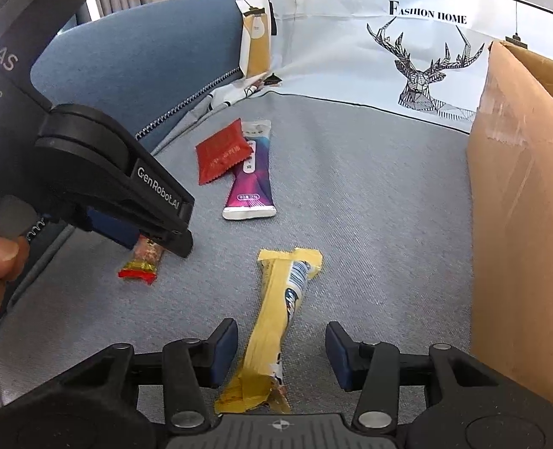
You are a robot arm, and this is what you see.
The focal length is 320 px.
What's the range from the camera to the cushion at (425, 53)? 15.8 inches
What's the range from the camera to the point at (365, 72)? 17.3 inches
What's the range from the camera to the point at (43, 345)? 6.6 inches
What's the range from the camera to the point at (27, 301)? 7.6 inches
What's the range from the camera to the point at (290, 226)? 9.1 inches
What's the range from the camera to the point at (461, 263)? 7.7 inches
